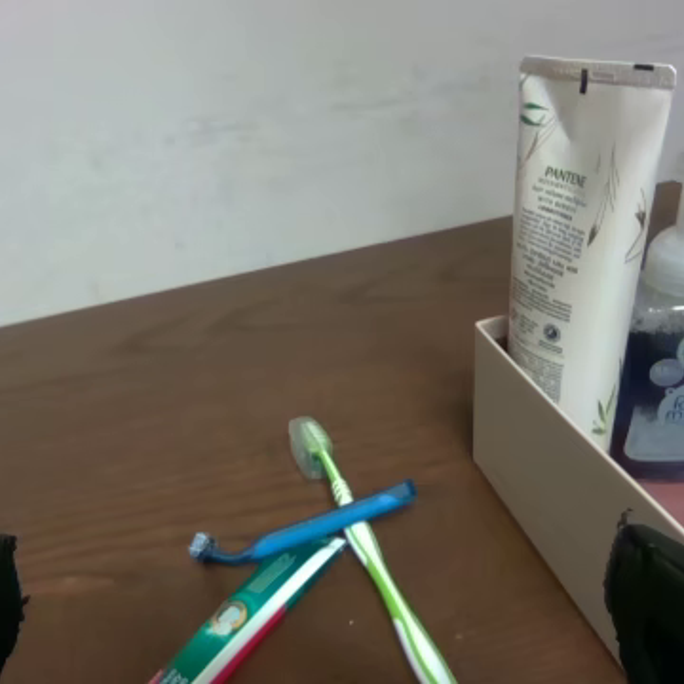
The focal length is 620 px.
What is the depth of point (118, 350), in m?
0.529
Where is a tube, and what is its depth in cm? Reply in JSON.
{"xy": [593, 103], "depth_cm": 22.3}
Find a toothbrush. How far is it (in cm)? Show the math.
Location: (327, 523)
Edge pixels: (192, 556), (409, 502)
Size in the image = √((409 - 192)² + (556 - 502)²) = 224 px
Physical size ≈ 11.6 cm
Depth = focal length · physical size / size in the image = 620 · 11.6 / 224 = 32.1 cm
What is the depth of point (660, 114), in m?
0.205
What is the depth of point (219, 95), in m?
0.549
